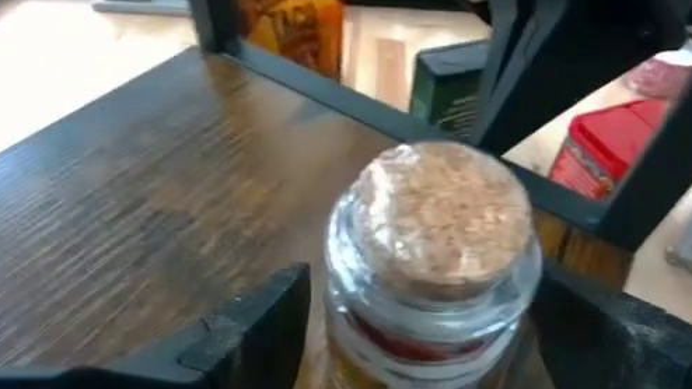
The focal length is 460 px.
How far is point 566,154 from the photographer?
0.241 m

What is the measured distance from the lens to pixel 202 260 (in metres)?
0.135

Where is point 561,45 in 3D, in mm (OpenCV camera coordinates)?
(75, -52, 154)

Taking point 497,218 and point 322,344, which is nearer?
point 497,218

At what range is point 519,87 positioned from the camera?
0.529ft

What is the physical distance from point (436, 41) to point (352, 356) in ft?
1.309

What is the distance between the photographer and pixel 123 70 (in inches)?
15.57

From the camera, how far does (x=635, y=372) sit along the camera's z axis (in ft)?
0.207

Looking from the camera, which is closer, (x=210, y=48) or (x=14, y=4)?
(x=210, y=48)

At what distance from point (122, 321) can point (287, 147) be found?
0.256 feet

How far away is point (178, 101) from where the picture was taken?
0.605 ft

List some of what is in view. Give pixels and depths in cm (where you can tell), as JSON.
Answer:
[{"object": "cork-topped glass jar", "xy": [433, 280]}, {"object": "shelf", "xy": [109, 210], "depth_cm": 14.7}]

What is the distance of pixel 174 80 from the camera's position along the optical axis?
194 mm

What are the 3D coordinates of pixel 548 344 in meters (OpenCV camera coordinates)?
(0.042, 0.032, 0.091)

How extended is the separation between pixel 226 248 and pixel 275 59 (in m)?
0.103

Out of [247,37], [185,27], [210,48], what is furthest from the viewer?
[185,27]

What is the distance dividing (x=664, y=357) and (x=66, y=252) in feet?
0.479

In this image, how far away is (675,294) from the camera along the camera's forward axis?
252 millimetres
